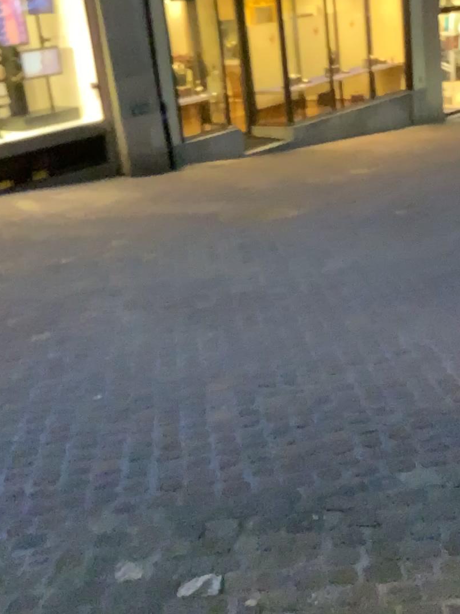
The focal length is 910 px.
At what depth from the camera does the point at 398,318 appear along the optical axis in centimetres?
450

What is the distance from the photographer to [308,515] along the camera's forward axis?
2.79m

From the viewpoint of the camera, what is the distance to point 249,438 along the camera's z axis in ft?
11.1

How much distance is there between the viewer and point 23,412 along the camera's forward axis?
384cm

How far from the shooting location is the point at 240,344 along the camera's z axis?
14.3ft

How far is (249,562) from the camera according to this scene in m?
2.57

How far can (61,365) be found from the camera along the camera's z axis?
4.33 meters

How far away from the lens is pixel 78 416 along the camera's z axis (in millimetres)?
3729

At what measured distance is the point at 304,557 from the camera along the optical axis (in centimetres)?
255
